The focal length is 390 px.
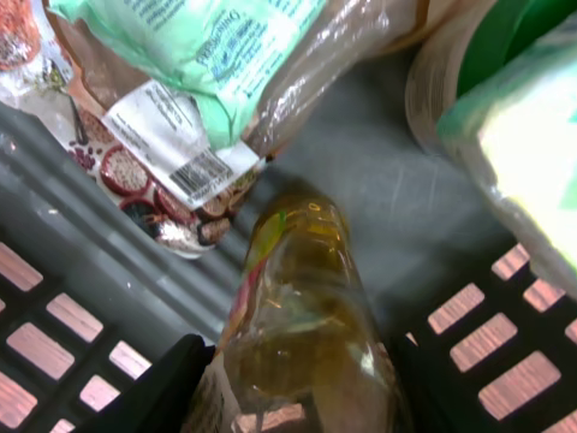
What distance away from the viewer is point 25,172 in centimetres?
18.6

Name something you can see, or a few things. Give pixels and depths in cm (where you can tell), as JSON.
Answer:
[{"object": "white barcode sticker", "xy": [197, 168], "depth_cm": 15.0}, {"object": "amber clear plastic bottle", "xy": [305, 300]}, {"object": "green-and-white package", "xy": [576, 156], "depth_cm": 6.9}]

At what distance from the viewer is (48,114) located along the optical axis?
0.146 m

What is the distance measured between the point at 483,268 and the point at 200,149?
134 millimetres

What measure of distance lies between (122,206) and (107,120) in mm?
37

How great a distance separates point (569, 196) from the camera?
0.071 m

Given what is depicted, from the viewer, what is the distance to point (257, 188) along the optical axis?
18.7 centimetres

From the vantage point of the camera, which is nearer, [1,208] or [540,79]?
[540,79]

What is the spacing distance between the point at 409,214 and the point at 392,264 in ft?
0.086

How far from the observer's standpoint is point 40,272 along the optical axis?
0.180m

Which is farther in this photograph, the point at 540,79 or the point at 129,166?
the point at 129,166

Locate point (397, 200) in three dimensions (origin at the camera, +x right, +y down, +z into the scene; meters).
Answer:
(0.052, -0.008, 0.187)

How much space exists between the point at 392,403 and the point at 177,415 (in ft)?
0.135

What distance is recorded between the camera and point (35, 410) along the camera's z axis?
0.141 metres

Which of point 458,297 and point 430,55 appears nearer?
point 430,55

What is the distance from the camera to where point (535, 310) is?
0.470 feet

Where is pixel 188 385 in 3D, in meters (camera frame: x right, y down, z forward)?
(-0.021, 0.036, 0.082)

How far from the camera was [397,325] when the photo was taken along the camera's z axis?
0.628ft
